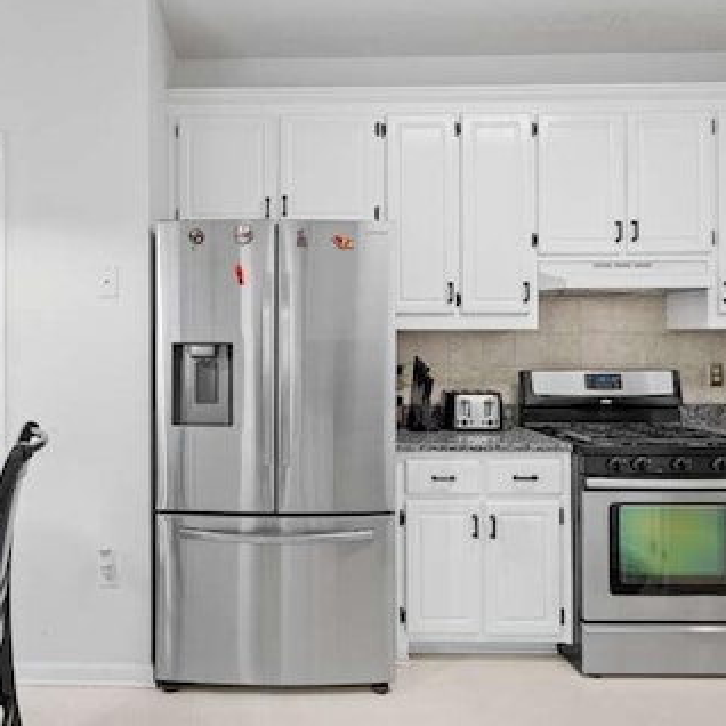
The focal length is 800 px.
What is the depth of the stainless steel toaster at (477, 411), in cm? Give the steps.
Opposite edges: (443, 411), (504, 411)
Real size ≈ 29.0 cm
Size in pixels = 504 - 443 = 61 px
Distance = focal length × real size / size in pixels = 800 × 29.0 / 61 = 380.3 cm
